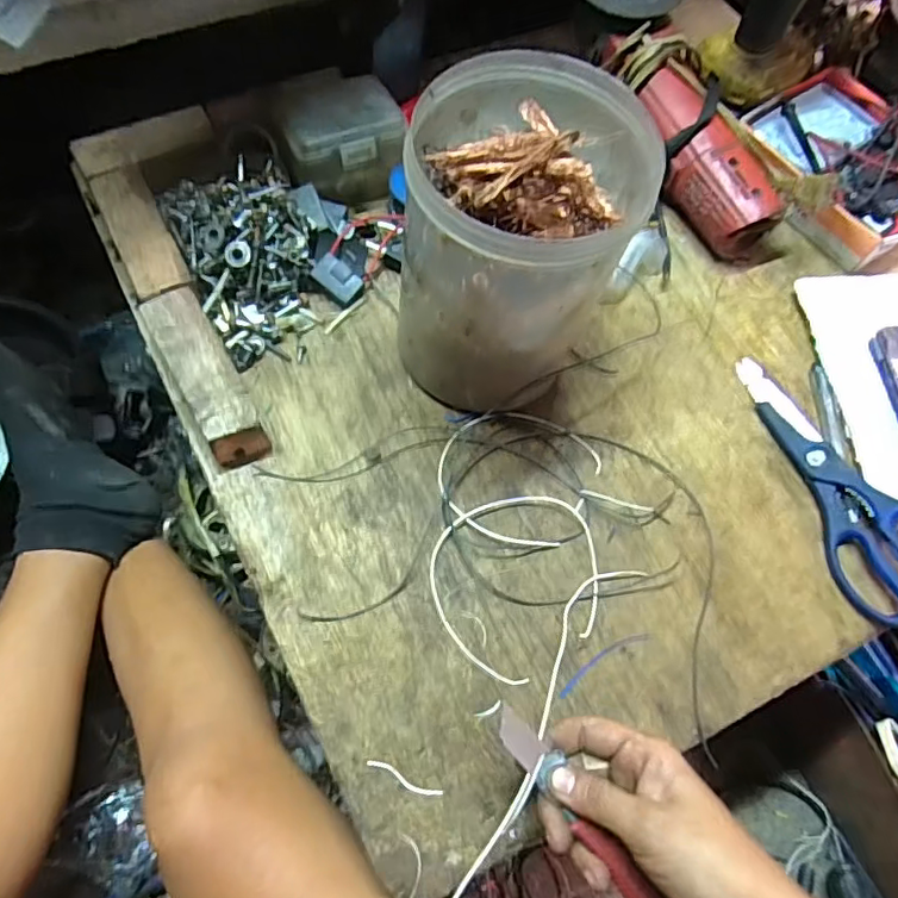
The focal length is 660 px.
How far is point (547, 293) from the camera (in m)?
0.366
